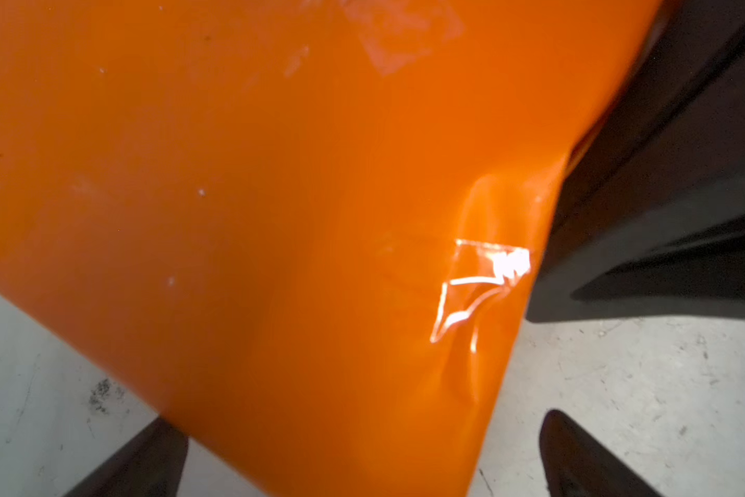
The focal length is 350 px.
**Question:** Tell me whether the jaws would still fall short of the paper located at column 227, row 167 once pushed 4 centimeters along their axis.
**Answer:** No.

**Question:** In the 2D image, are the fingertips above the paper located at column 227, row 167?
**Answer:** No.

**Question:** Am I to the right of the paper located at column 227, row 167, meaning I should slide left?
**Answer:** Yes.

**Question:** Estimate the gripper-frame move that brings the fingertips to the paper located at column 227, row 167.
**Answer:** 3.1 centimeters to the left, 6.3 centimeters up, 1.9 centimeters forward.

